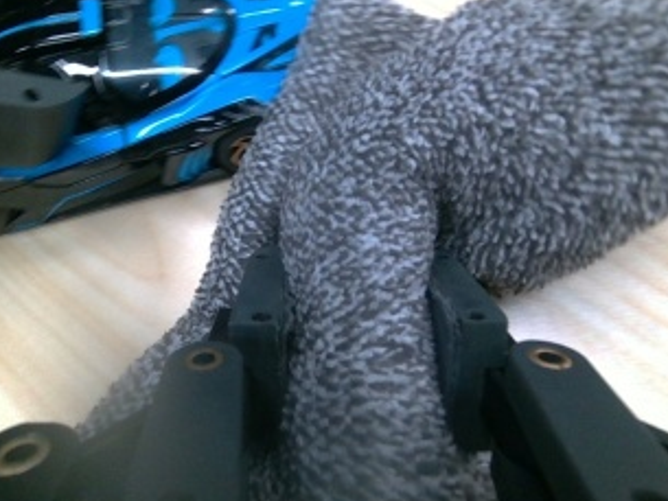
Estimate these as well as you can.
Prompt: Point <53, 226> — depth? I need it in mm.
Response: Somewhere near 130 millimeters.

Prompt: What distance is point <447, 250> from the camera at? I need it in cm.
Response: Roughly 8.2 centimeters.

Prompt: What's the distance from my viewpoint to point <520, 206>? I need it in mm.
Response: Depth: 75 millimeters.

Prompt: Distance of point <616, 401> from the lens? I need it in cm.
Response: It's 5.8 centimeters away.

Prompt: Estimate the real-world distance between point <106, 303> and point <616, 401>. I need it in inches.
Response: approx 4.5 inches

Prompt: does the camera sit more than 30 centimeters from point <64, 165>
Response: nope

